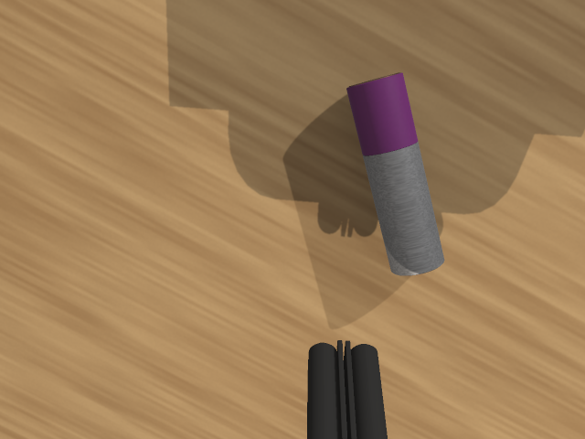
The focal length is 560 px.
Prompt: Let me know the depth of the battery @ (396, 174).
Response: 13.7 centimeters

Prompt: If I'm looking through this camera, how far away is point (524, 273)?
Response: 15.5 centimeters

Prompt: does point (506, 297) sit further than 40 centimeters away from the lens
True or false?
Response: False

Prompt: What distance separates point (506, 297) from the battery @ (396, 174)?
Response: 5.2 centimeters

